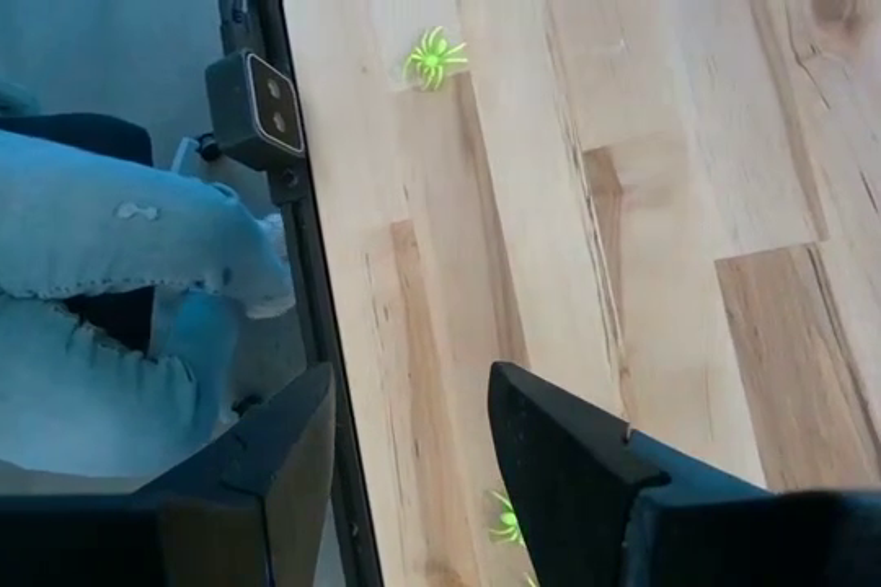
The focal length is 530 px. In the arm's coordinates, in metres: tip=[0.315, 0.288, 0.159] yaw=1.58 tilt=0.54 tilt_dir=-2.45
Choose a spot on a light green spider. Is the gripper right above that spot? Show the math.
Light green spider: at (433, 56)
Spot straight below the gripper: (509, 345)
Gap right in the picture ≈ -0.036 m
Gap up in the picture ≈ 0.151 m
Picture right, in the arm's axes = (cos(yaw), sin(yaw)) = (cos(1.58), sin(1.58)) = (-0.009, 1.000)
Picture up, in the arm's axes = (-sin(yaw), cos(yaw)) = (-1.000, -0.009)
Move = gap right × picture right + gap up × picture up = -0.036 × (-0.009, 1.000) + 0.151 × (-1.000, -0.009) = (-0.151, -0.037) m
Goal = tip + move = (0.315, 0.288) + (-0.151, -0.037) = (0.164, 0.251) m
Distance to move = √((-0.151)² + (-0.037)²) = 0.155 m
Lined up (within 0.02 m)? 0.155 ≥ 0.02, so no
